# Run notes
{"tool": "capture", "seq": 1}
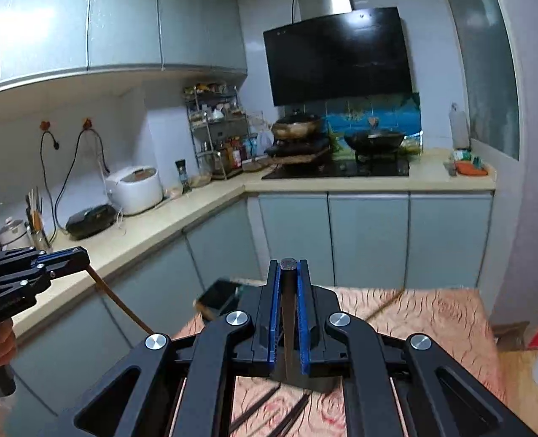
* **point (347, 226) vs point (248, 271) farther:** point (248, 271)
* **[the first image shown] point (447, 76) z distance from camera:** 41.6 in
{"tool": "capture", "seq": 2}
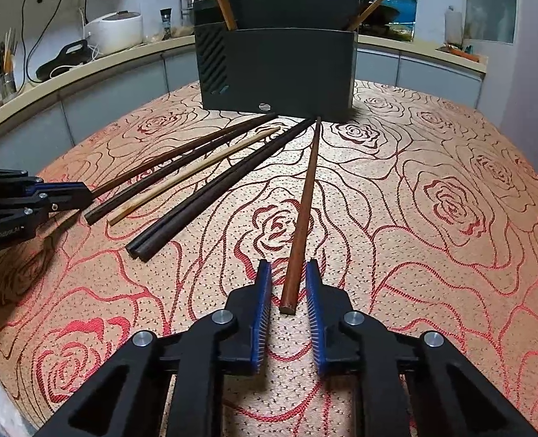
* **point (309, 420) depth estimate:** 3.1 in
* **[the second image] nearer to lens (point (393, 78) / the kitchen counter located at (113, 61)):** the kitchen counter located at (113, 61)
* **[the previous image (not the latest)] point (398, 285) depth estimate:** 45.0 in
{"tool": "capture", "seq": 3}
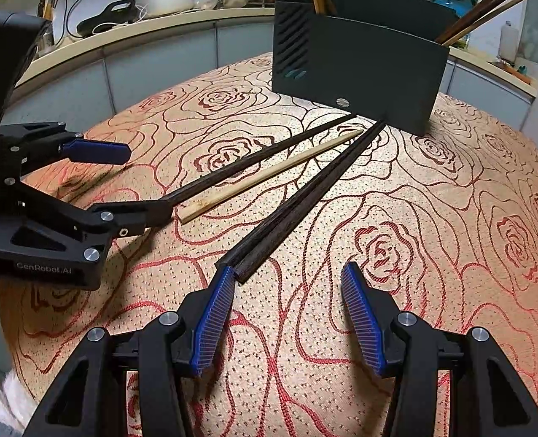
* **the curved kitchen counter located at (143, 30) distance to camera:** 19.8 in
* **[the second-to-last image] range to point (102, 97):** 23.9 in
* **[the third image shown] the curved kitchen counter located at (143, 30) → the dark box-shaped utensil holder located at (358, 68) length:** 24.2 in
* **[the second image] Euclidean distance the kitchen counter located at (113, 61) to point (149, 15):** 25.9 in
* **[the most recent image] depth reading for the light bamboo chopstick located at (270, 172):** 7.4 in
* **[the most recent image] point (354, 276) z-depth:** 4.2 in
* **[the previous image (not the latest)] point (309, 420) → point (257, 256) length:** 3.5 in
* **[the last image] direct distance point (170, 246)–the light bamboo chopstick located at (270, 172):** 3.5 in
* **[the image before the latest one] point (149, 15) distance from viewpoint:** 35.7 in
